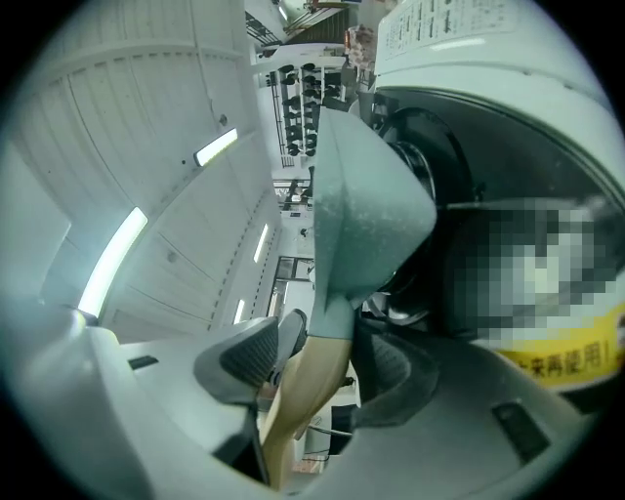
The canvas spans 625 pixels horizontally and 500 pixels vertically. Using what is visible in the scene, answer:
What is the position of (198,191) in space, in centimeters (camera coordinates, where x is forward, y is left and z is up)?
(187.9, 173.3, 86.9)

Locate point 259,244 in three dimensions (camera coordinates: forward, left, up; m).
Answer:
(3.666, 1.322, 0.086)

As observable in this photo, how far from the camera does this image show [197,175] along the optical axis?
1600 millimetres

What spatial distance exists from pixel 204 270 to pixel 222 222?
975mm

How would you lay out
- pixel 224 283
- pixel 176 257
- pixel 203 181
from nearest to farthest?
pixel 176 257 < pixel 203 181 < pixel 224 283

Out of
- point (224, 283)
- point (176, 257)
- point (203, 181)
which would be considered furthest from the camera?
point (224, 283)

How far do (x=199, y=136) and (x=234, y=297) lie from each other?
10.170 feet

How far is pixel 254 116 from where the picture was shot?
2.904 meters

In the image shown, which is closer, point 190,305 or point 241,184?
point 190,305

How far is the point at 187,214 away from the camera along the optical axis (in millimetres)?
1725

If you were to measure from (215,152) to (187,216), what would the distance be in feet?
3.283

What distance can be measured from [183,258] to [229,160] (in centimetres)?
202.7

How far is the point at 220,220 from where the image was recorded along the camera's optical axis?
2518 mm

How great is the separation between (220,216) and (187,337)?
2167 millimetres

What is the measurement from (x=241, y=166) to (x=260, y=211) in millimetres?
1291

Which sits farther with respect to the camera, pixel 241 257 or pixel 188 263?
pixel 241 257

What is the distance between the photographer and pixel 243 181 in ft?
10.246

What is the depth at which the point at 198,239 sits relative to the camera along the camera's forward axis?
6.615 ft

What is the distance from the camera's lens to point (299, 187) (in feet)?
14.552

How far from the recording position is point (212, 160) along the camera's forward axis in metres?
1.865

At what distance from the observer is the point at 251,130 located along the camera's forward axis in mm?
3015

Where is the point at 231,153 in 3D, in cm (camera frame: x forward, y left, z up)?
(248.5, 159.9, 191.4)

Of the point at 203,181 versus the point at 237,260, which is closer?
the point at 203,181
